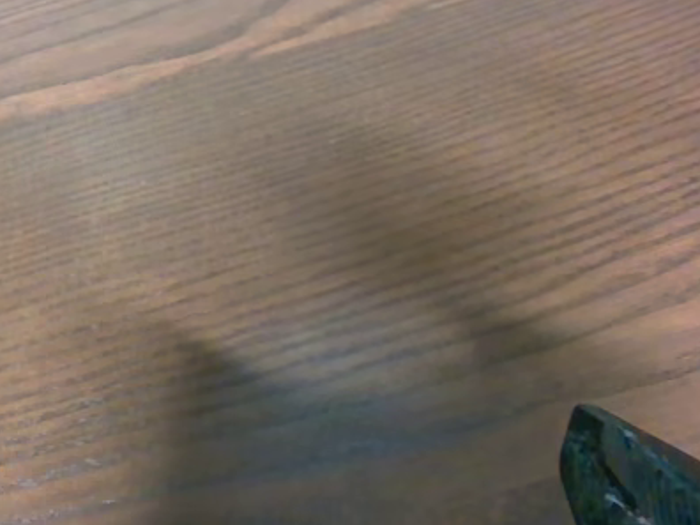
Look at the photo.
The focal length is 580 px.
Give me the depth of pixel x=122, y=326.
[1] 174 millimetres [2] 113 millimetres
[1]
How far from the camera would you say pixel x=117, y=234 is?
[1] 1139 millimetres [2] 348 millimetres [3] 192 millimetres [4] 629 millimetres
[3]
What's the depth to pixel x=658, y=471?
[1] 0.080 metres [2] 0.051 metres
[1]
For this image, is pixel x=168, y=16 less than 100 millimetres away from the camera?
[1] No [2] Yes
[1]
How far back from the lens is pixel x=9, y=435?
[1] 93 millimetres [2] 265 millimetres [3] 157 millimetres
[3]
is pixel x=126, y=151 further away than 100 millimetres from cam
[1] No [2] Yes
[2]
